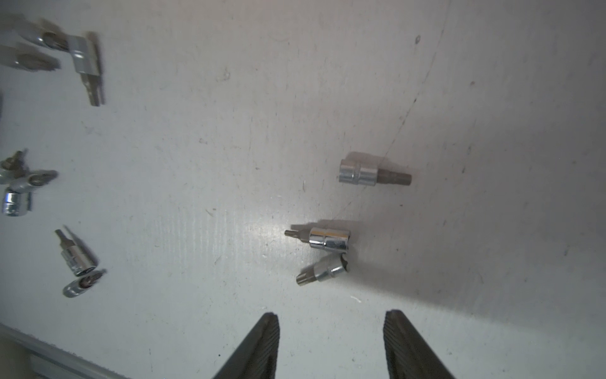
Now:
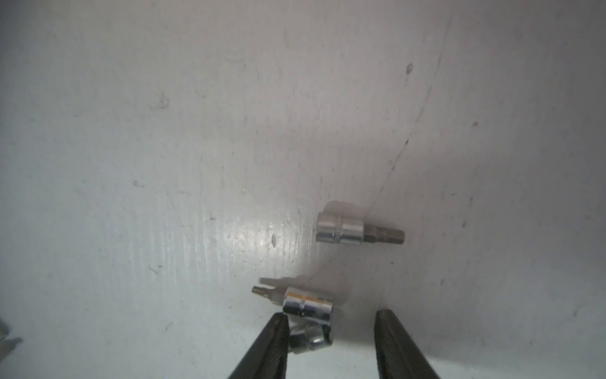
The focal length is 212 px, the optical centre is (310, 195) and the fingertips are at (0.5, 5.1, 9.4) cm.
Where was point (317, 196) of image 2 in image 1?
[341, 147]
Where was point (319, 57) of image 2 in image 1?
[346, 34]
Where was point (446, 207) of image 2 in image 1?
[447, 155]
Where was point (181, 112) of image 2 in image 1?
[239, 82]
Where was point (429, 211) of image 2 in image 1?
[433, 158]
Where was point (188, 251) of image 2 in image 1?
[236, 196]
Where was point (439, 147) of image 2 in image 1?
[442, 104]
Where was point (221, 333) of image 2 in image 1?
[258, 267]
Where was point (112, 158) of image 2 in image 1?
[185, 120]
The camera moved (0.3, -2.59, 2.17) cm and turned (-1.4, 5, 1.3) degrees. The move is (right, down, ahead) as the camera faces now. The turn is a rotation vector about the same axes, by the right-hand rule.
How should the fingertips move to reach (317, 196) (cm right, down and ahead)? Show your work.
In image 1: (341, 147)
Lens distortion: small, but non-square pixels can throw off triangulation
Depth ~ 8.7 cm
Right of the camera = (x - centre x) * depth / focal length = (317 - 310) * 8.7 / 212 = 0.3 cm
Down from the camera = (y - centre y) * depth / focal length = (196 - 195) * 8.7 / 212 = 0.0 cm
Offset = (right, down, depth) - fingertips = (0.3, 0.0, 8.7) - (0.5, 5.1, 9.4) = (-0.2, -5.1, -0.7) cm
Between the fingers? no
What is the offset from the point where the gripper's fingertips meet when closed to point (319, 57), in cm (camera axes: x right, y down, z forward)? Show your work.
In image 1: (346, 34)
Lens distortion: small, but non-square pixels can throw off triangulation
Depth ~ 7.7 cm
Right of the camera ~ 0.3 cm
Down from the camera ~ -4.6 cm
Offset = (right, down, depth) - fingertips = (0.3, -4.6, 7.7) - (0.5, 5.1, 9.4) = (-0.2, -9.7, -1.7) cm
Between the fingers? no
